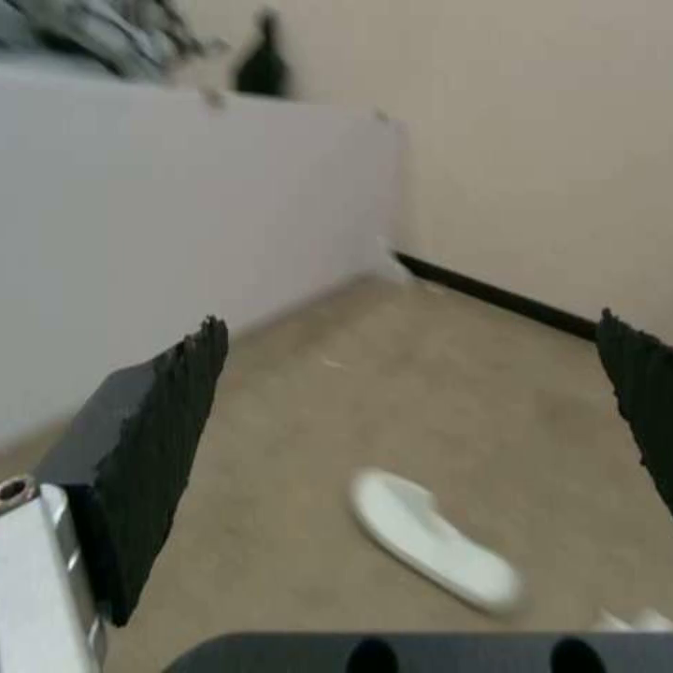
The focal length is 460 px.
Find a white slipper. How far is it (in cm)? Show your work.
Pixel: (433, 542)
Opposite edges: (413, 569), (449, 522)
Apparent span = √((449 - 413)² + (569 - 522)²) = 59 px
True span ≈ 8.6 cm
Depth = focal length · true span / apparent span = 460 · 8.6 / 59 = 67.1 cm
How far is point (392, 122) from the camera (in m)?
1.470
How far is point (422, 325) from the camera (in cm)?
130.5
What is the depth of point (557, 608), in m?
0.609
